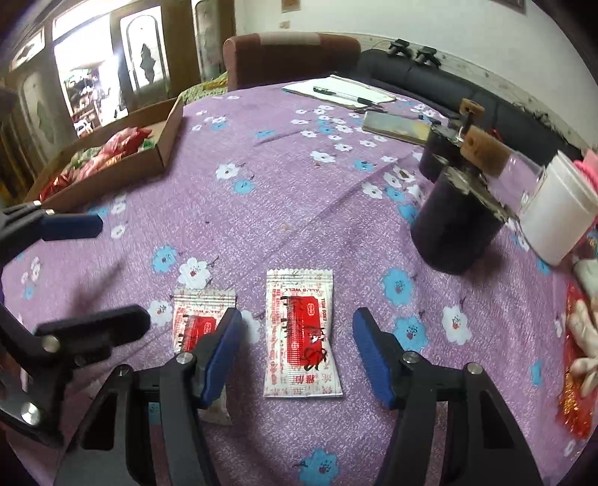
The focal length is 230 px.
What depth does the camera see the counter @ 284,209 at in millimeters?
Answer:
174 millimetres
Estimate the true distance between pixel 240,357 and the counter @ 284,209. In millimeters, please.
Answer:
110 millimetres
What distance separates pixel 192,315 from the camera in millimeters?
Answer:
119 millimetres
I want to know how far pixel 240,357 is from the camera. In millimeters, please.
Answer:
111 millimetres
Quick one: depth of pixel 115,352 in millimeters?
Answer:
104 millimetres
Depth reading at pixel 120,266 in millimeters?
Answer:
143 millimetres
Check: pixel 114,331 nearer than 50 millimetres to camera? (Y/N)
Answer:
N
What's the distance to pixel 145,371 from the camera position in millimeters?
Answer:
64 millimetres
